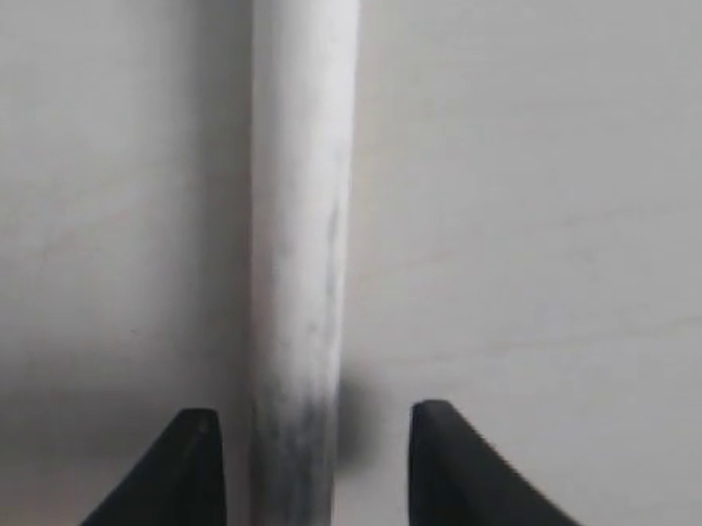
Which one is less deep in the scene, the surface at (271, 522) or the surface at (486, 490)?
surface at (486, 490)
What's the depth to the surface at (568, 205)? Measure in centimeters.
12.0
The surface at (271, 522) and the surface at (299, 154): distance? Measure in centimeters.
5.9
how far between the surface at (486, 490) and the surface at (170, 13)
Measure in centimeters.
7.5
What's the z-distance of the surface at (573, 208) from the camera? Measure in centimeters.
12.1
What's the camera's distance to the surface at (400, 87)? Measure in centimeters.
11.3
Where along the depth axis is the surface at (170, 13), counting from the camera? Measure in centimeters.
10.9
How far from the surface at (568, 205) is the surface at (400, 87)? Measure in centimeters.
3.1
